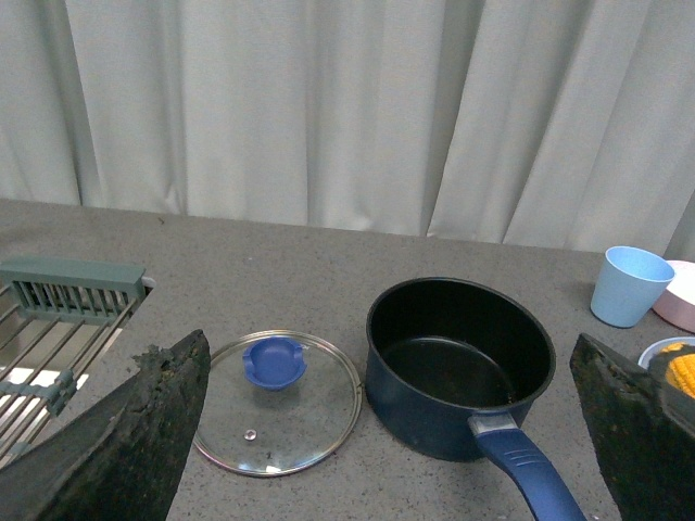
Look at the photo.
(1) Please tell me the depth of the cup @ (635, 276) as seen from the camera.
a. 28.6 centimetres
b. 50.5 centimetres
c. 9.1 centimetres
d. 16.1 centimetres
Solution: b
